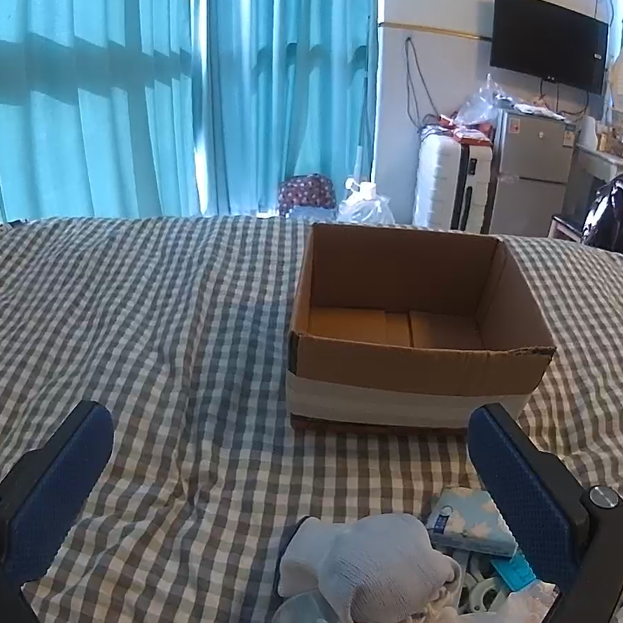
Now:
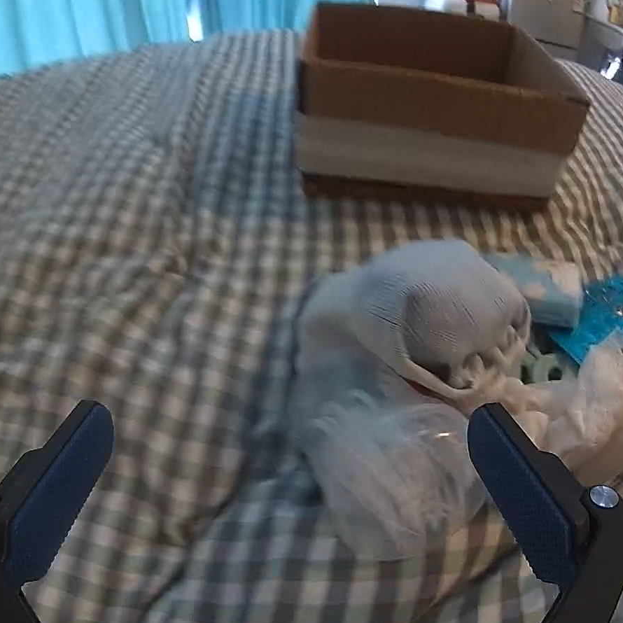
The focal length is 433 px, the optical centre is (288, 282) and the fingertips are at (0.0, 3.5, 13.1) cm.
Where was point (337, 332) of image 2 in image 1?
[309, 576]
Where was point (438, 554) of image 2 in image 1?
out of view
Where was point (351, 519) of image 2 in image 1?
out of view
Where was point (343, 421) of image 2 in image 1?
out of view
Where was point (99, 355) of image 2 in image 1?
[119, 574]
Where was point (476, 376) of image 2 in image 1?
out of view
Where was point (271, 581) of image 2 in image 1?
out of view
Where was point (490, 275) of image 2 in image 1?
[426, 558]
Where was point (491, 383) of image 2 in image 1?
out of view
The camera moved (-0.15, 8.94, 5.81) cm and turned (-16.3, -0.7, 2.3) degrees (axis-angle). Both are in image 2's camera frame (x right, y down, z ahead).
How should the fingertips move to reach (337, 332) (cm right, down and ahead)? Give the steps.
Match in image 1: (309, 576)
Lens distortion: too large to triangulate
Depth ≈ 20.8 cm
Right of the camera = (x - centre x) * depth / focal length = (337 - 288) * 20.8 / 433 = 2.4 cm
Down from the camera = (y - centre y) * depth / focal length = (332 - 282) * 20.8 / 433 = 2.4 cm
From the fingertips = (right, down, depth) - fingertips = (2.4, 2.4, 20.8) - (0.0, 3.5, 13.1) = (2.4, -1.1, 7.7) cm
Between the fingers? no
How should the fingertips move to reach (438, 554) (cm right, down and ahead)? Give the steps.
Match in image 1: out of view, so can't triangulate
Depth ≈ 13.8 cm
Right of the camera ≈ 5.9 cm
Down from the camera ≈ 10.7 cm
From the fingertips = (right, down, depth) - fingertips = (5.9, 10.7, 13.8) - (0.0, 3.5, 13.1) = (5.9, 7.2, 0.7) cm
Between the fingers? no
